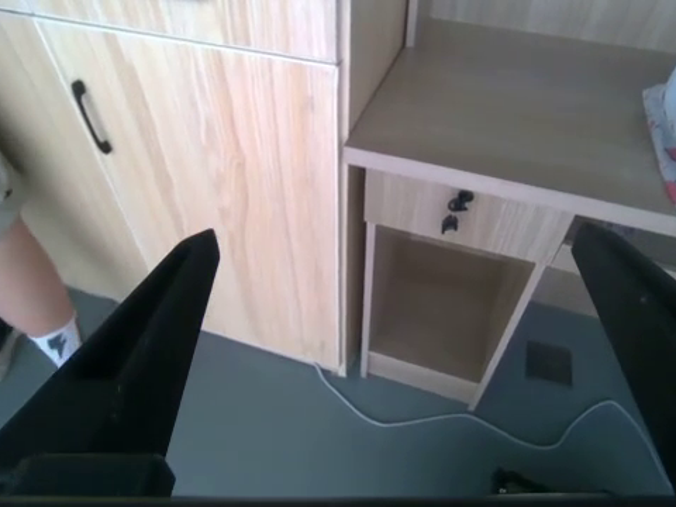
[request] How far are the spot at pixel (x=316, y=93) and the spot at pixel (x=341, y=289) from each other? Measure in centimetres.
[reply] 36.0 cm
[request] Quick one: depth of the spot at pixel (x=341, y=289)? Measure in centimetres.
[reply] 81.3 cm
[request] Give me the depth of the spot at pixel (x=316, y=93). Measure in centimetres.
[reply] 56.1 cm
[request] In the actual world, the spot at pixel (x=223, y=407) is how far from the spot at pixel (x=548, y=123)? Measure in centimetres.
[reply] 84.1 cm
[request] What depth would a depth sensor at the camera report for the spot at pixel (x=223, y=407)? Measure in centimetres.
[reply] 101.5 cm
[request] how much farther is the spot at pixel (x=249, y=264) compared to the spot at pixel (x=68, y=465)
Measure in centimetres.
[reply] 77.3 cm
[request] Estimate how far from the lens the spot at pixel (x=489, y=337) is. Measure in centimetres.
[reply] 96.0 cm
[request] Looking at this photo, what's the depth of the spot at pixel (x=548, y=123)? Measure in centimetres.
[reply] 64.4 cm
